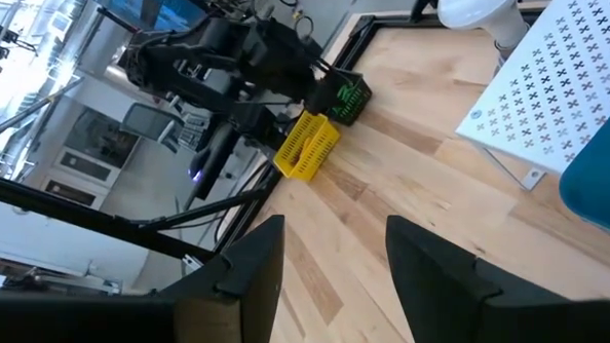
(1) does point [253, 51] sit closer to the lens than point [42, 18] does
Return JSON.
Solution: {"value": true}
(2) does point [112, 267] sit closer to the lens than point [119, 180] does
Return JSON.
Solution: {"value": true}
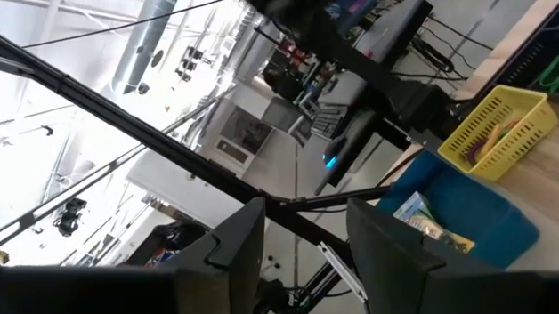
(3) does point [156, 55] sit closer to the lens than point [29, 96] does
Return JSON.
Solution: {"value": false}
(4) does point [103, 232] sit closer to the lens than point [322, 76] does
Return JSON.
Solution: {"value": false}
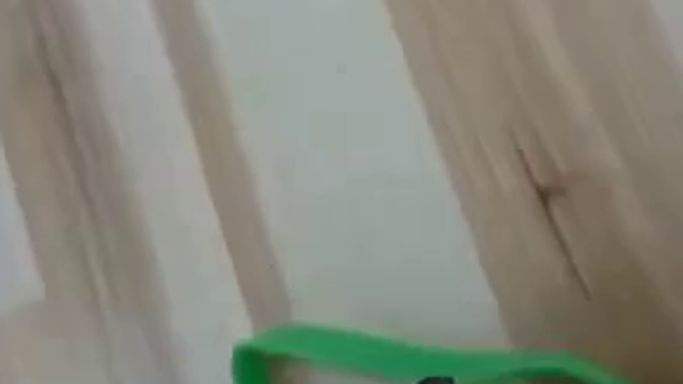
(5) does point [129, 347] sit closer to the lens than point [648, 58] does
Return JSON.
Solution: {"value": false}
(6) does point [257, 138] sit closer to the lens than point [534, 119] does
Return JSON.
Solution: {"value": false}
